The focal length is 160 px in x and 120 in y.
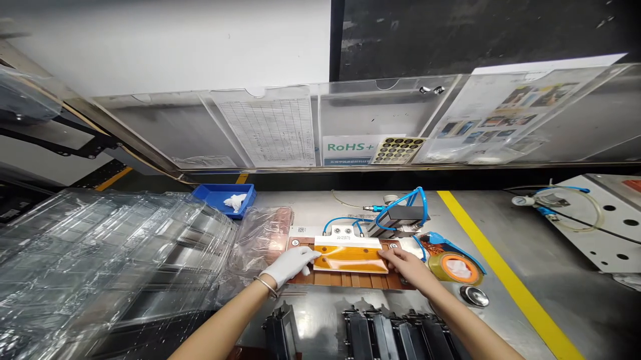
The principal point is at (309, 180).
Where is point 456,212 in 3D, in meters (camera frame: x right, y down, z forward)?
(0.545, 0.158, 0.587)

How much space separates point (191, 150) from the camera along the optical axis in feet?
1.62

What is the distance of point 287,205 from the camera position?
2.061ft

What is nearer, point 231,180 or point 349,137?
point 349,137

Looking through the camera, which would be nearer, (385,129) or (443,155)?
(385,129)

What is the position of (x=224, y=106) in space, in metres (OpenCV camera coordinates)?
(-0.189, -0.221, 0.353)

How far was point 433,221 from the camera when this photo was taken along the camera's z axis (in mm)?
571

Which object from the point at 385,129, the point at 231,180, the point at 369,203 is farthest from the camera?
the point at 231,180

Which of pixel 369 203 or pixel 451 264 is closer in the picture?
pixel 451 264

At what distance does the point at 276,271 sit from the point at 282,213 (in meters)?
0.28

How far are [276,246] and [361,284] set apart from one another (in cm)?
26.1

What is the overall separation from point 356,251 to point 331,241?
6.6 centimetres

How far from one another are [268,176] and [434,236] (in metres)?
1.51

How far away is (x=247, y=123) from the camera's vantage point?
392mm

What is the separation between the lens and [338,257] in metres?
0.38

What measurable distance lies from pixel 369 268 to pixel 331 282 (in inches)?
4.00

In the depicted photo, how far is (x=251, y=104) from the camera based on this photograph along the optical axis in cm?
34.7

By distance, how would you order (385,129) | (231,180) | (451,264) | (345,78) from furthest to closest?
(231,180) > (451,264) > (385,129) > (345,78)

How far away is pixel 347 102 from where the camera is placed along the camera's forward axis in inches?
13.30

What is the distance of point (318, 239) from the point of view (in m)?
0.43

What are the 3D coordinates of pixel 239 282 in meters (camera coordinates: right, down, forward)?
(-0.170, 0.330, 0.386)

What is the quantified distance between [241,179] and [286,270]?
1.75m

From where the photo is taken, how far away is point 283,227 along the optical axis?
1.751ft
